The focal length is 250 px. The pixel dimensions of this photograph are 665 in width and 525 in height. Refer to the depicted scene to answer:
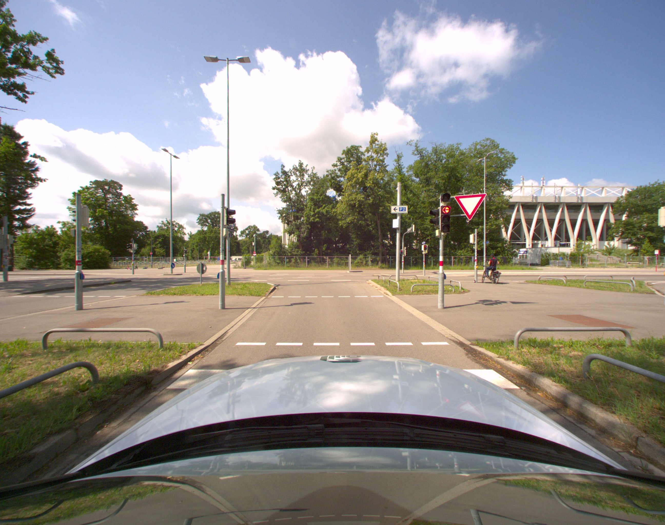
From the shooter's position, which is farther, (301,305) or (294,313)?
(301,305)

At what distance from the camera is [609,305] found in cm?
774

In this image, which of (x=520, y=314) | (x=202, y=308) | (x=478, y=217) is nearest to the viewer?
(x=520, y=314)

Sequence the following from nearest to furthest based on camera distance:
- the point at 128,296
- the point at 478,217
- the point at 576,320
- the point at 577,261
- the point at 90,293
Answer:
1. the point at 576,320
2. the point at 128,296
3. the point at 90,293
4. the point at 478,217
5. the point at 577,261

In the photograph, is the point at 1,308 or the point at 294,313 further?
the point at 1,308

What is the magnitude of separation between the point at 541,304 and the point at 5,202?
233ft

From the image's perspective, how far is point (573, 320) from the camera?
601cm

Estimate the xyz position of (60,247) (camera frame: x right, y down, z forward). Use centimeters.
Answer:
(-4420, -218, 3973)

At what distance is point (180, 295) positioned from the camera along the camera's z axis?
1062 cm

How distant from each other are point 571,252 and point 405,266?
38034mm

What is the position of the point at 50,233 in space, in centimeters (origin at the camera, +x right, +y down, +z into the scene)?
(-4592, -428, 3985)

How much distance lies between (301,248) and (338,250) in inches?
370

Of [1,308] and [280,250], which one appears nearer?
[1,308]

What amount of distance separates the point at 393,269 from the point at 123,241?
222ft

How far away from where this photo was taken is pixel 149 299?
9518mm

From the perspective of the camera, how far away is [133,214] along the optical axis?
221 feet

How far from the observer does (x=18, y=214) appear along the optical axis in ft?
140

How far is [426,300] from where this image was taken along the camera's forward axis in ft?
30.0

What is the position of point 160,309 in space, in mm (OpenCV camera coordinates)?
(-5218, 1416, 7340)

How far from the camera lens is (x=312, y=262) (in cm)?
4357

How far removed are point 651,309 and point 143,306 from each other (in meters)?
15.2

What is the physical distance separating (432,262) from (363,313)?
38.1 meters

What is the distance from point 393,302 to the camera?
8763mm
